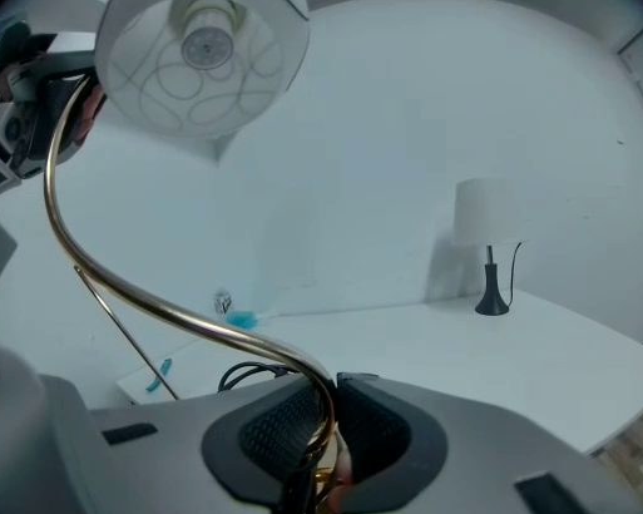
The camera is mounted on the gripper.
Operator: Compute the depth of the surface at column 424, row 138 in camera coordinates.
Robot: 588 millimetres
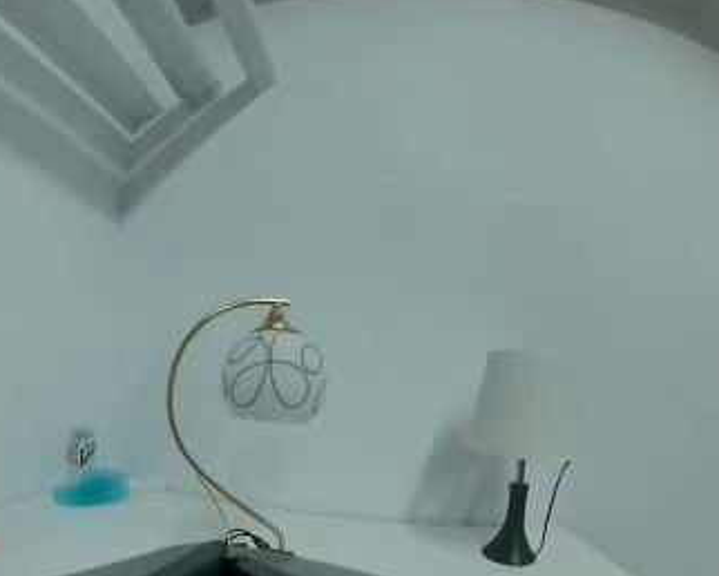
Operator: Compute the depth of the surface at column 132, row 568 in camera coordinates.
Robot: 53 millimetres
